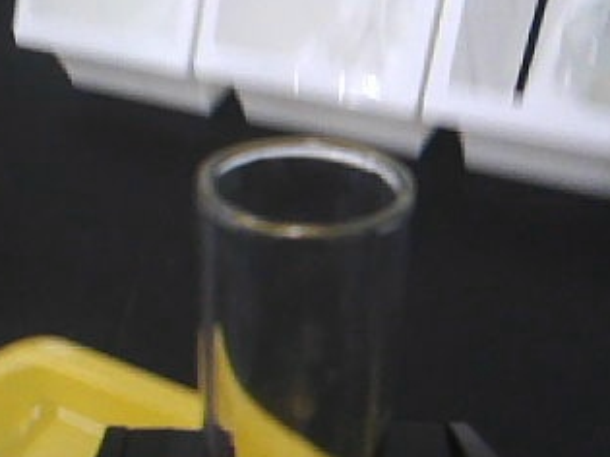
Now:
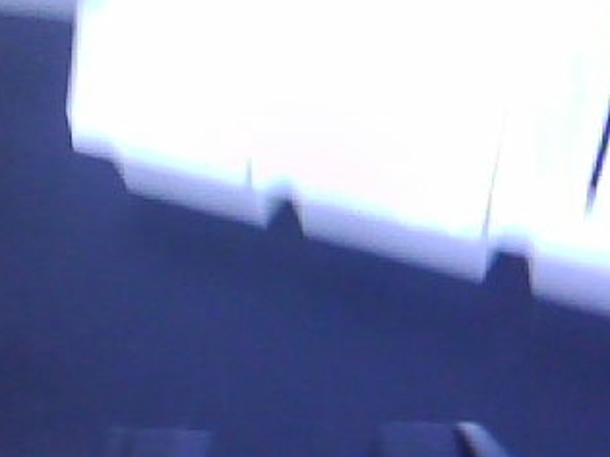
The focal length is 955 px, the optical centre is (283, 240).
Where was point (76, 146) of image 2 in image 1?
[18, 42]
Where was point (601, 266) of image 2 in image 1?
[527, 131]
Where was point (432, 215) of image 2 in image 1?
[370, 91]
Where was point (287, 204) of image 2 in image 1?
[229, 95]
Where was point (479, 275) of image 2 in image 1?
[415, 152]
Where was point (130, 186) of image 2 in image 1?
[75, 82]
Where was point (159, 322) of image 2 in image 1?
[107, 206]
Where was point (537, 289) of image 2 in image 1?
[469, 164]
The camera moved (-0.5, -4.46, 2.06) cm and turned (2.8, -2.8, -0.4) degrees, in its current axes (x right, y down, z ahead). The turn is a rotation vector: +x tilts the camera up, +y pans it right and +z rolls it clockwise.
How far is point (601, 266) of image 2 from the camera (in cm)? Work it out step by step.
Match in image 1: (527, 131)
Lens distortion: small
With the camera's turn undone = (527, 131) rotated by (-2.8, 2.8, 0.4) degrees = (577, 179)
Shift in y = 179 − 266 = -87 px
Pixels from centre = 179 − 240 = -61 px
Depth = (focal length × move down − pixels from centre × move ahead) / shift = (955 × (-4.46) − (-61) × 2.06) / (-87) = (-4259.3 − (-125.66)) / (-87) = -4133.64 / (-87) = 47.5 cm
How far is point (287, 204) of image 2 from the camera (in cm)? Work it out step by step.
Match in image 1: (229, 95)
Lens distortion: small
With the camera's turn undone = (229, 95) rotated by (-2.8, 2.8, 0.4) degrees = (277, 142)
Shift in y = 142 − 204 = -62 px
Pixels from centre = 142 − 240 = -98 px
Depth = (focal length × move down − pixels from centre × move ahead) / shift = (955 × (-4.46) − (-98) × 2.06) / (-62) = (-4259.3 − (-201.88)) / (-62) = -4057.42 / (-62) = 65.4 cm
